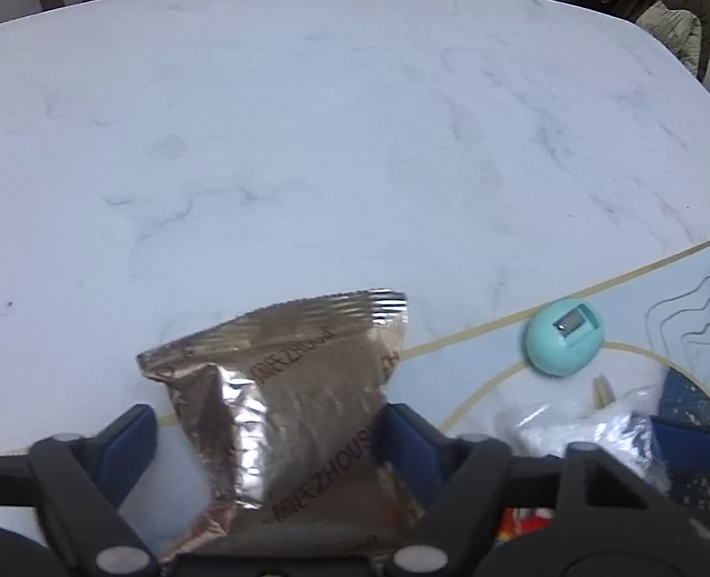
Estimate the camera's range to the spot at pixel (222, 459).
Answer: approximately 12.4 cm
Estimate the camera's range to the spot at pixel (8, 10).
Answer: approximately 68.4 cm
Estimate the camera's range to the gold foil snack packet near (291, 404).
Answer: approximately 13.2 cm
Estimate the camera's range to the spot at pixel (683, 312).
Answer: approximately 24.0 cm
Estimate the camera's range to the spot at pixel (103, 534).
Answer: approximately 5.9 cm
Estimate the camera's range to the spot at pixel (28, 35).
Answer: approximately 25.0 cm
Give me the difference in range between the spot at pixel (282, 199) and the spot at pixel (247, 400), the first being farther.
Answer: approximately 8.9 cm
